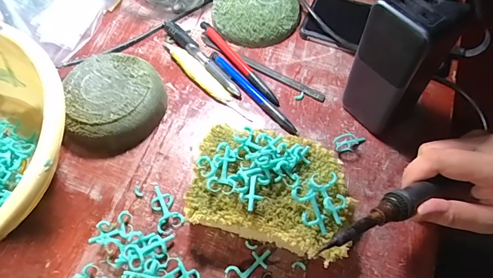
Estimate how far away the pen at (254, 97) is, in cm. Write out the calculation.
Edge pixels: (212, 52), (296, 134)
Physical size across the view ≈ 12.7 cm
Size in pixels = √((296 − 212)² + (134 − 52)²) = 117 px
Focal length ≈ 340 px
Depth = focal length × physical size ÷ size in pixels = 340 × 12.7 ÷ 117 = 36.9 cm
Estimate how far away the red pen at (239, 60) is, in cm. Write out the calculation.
Edge pixels: (201, 23), (278, 106)
Physical size across the view ≈ 12.9 cm
Size in pixels = √((278 − 201)² + (106 − 23)²) = 113 px
Depth = focal length × physical size ÷ size in pixels = 340 × 12.9 ÷ 113 = 38.8 cm
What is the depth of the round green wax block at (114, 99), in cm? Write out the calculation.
Edge pixels: (65, 105), (167, 105)
Physical size across the view ≈ 10.5 cm
Size in pixels = 167 − 65 = 102 px
Depth = focal length × physical size ÷ size in pixels = 340 × 10.5 ÷ 102 = 35.0 cm
